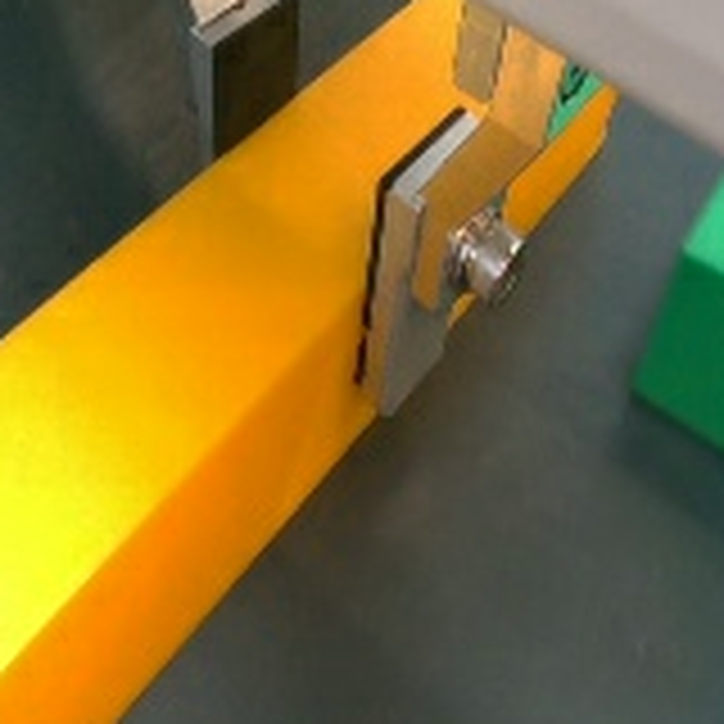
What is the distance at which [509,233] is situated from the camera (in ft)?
0.364

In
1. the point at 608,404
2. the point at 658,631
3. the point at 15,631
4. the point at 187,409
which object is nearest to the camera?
the point at 15,631

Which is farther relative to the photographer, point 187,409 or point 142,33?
point 142,33

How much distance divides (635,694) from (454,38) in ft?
0.354

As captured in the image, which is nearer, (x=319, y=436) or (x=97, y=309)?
(x=97, y=309)

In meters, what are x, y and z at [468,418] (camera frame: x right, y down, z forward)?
(0.023, 0.010, 0.159)

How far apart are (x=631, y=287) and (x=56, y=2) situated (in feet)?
0.474

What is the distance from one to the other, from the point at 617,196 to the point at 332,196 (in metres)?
0.099

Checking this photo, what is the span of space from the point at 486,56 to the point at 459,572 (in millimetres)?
70

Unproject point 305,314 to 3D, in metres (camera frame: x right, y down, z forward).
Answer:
(-0.010, -0.006, 0.119)

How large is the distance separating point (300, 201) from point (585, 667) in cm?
8.2

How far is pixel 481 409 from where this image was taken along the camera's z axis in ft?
0.525

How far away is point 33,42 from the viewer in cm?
15.3

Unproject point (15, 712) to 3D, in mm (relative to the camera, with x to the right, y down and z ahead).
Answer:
(-47, 36, 89)

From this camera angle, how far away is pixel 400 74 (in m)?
0.156

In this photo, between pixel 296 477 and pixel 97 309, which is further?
pixel 296 477

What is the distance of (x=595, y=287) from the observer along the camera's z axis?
0.182 m

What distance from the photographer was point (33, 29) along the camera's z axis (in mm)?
153

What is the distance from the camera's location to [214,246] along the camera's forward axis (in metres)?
0.125

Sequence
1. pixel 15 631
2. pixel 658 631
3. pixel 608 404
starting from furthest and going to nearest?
pixel 608 404, pixel 658 631, pixel 15 631

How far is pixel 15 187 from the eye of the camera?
0.147 meters

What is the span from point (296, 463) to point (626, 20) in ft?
0.293

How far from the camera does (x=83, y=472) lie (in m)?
0.099
